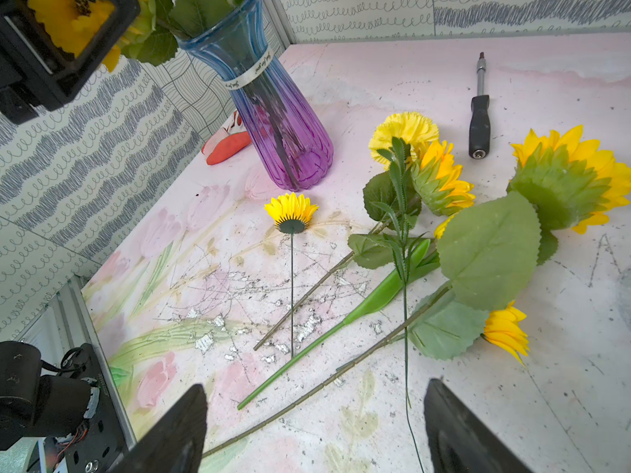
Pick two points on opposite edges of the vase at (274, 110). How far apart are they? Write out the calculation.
Physical span ≈ 20.7 cm
Edge pixels: (220, 22), (319, 181)
Span in the image = √((319 - 220)² + (181 - 22)²) = 187 px
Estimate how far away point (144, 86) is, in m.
0.55
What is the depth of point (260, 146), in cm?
36.3
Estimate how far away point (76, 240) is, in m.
0.57
